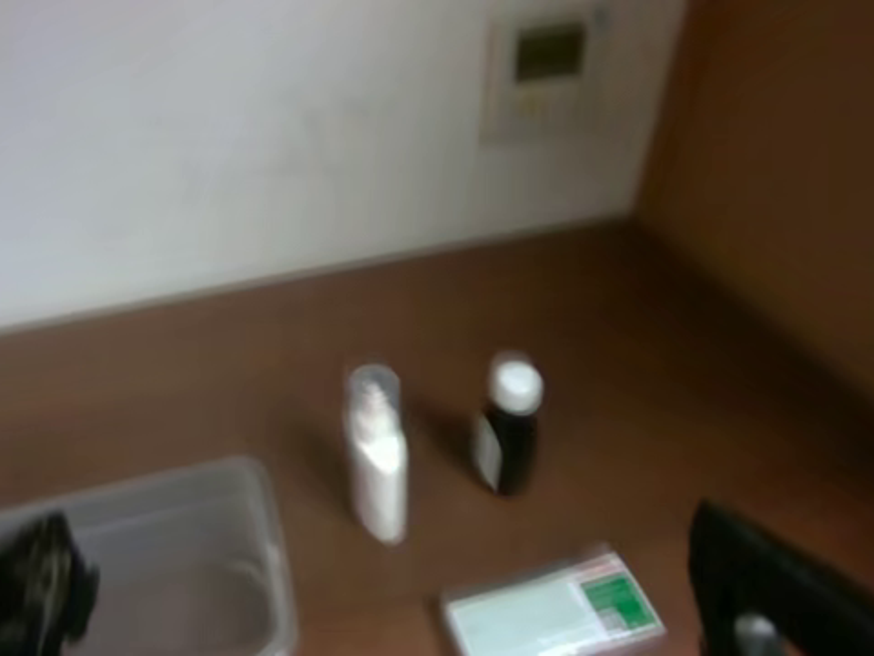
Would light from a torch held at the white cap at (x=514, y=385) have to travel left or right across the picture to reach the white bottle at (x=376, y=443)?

left

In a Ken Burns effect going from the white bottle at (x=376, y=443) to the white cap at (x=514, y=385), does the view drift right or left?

right

